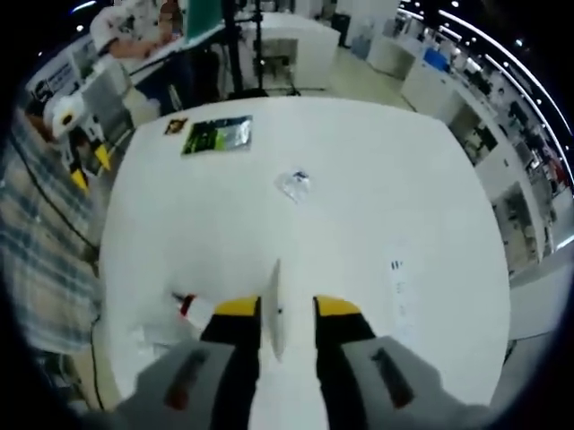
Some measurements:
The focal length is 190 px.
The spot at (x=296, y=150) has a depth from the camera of 37.1 centimetres.
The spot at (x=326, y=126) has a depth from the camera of 41.1 centimetres.
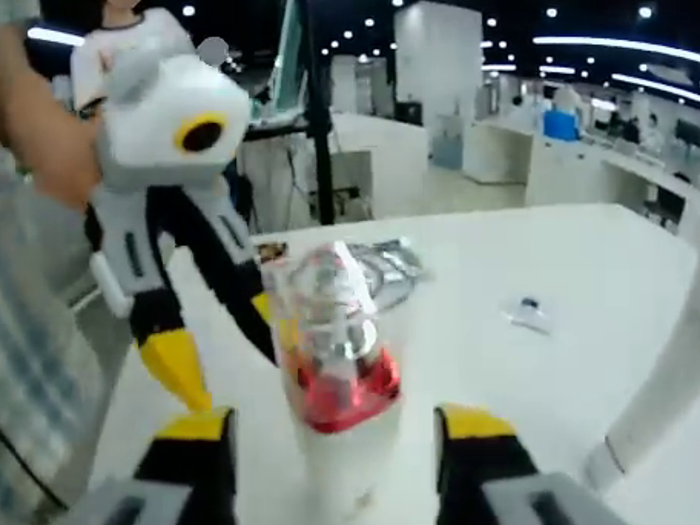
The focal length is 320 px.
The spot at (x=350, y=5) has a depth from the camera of 387.3 centimetres.
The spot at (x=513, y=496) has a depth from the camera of 5.2 centimetres.
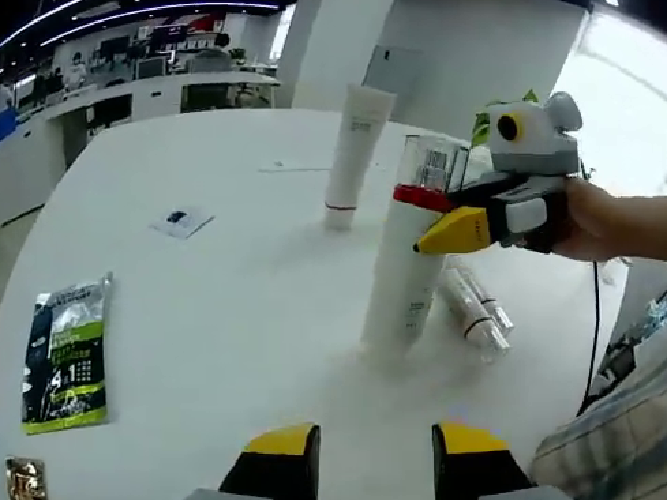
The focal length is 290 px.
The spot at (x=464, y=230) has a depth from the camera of 16.4 centimetres.
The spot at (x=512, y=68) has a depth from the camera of 183.6 centimetres.
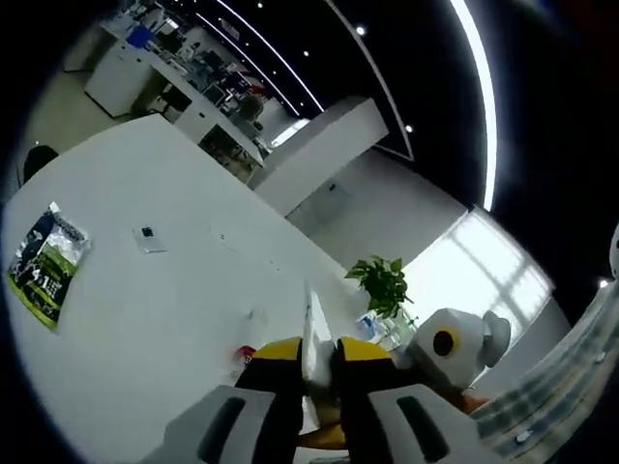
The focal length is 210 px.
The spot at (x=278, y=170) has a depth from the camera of 256.2 centimetres.
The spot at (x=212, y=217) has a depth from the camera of 52.9 centimetres.
